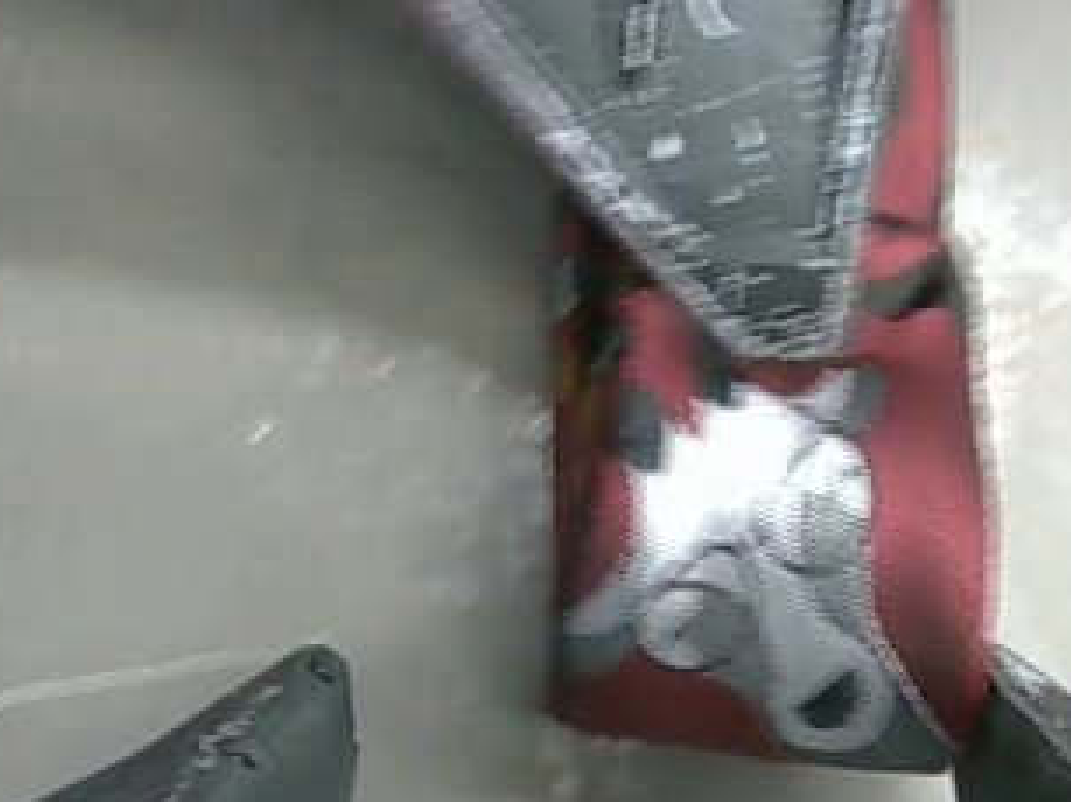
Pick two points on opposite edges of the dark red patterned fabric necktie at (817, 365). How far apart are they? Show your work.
Real size ≈ 4.3 cm
Edge pixels: (559, 362), (968, 368)
Size in pixels = √((968 - 559)² + (368 - 362)²) = 409 px
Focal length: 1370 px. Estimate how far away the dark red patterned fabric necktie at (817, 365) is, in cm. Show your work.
Distance from the camera = focal length · real size / size in pixels = 1370 · 4.3 / 409 = 14.4 cm
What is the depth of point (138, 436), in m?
0.154
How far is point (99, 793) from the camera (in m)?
0.102
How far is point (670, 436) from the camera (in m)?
0.134
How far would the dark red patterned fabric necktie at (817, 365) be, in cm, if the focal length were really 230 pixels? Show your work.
Distance from the camera = focal length · real size / size in pixels = 230 · 4.3 / 409 = 2.4 cm
